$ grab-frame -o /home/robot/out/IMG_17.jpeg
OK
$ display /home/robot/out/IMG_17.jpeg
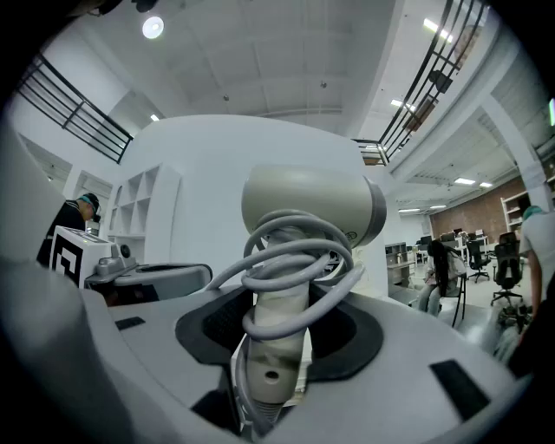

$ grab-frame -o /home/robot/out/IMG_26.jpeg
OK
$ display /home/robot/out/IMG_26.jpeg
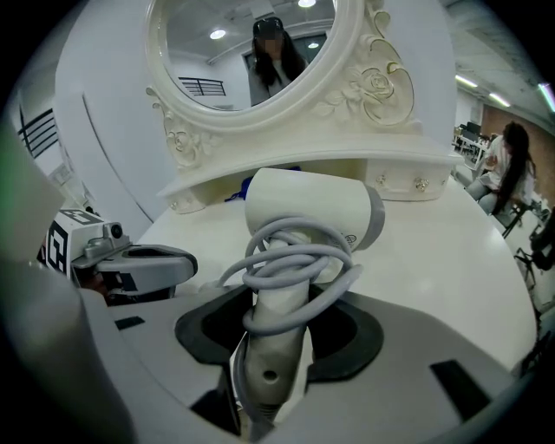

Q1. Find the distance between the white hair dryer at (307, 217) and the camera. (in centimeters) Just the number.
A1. 9.4

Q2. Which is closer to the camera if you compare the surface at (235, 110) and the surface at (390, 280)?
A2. surface at (390, 280)

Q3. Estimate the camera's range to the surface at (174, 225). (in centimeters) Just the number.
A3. 33.5

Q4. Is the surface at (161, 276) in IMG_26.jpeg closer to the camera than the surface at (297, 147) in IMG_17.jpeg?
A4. Yes.

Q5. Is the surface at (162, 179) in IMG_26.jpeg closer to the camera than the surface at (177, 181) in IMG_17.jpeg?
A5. Yes.

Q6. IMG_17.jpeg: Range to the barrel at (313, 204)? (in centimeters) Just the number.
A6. 10.4

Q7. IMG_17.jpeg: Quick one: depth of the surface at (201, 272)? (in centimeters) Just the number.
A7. 13.2

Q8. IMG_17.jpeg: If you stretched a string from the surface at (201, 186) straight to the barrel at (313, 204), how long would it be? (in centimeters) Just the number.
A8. 120.4

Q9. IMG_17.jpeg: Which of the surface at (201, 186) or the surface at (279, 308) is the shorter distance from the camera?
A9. surface at (279, 308)

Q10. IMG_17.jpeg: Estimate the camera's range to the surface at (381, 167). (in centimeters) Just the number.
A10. 254.9

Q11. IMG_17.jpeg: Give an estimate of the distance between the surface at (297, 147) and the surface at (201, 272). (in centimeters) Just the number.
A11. 112.1

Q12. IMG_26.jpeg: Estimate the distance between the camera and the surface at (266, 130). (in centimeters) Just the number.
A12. 25.6

